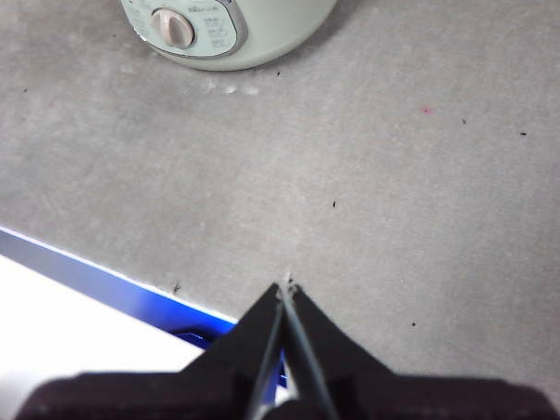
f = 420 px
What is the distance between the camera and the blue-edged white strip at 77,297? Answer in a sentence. It's roughly 38.8 cm from the lens.
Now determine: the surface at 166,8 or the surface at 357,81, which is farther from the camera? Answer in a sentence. It would be the surface at 357,81.
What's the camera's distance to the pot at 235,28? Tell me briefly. Close to 38.0 cm.
